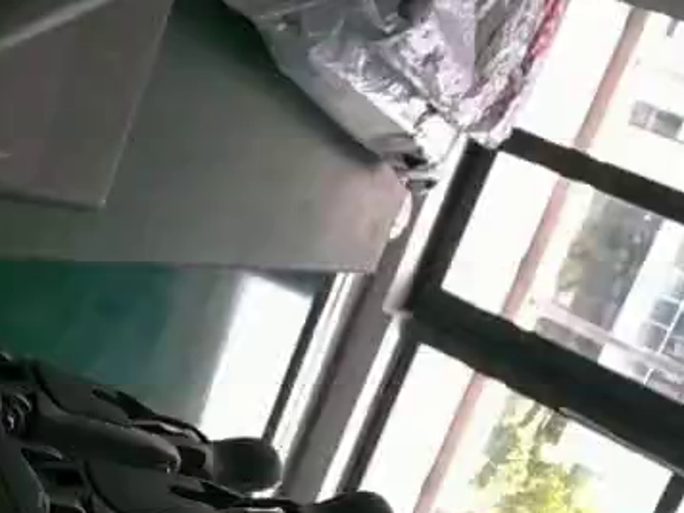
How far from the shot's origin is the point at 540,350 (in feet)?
8.10

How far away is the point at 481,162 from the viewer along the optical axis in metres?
2.62

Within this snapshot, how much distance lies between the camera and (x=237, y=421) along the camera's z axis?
25.88 inches

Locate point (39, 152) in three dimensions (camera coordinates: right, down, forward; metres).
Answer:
(-0.112, -0.038, 0.316)

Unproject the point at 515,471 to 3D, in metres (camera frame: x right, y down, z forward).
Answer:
(0.548, 0.679, 2.558)

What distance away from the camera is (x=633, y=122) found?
8.085 ft

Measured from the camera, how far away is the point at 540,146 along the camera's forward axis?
2548mm

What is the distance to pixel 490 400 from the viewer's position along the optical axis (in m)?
2.60

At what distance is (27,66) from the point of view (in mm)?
298

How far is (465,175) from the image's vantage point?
8.635 feet

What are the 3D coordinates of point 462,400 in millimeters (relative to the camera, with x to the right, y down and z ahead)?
(388, 467, 2646)

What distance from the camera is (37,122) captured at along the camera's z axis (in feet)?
1.02
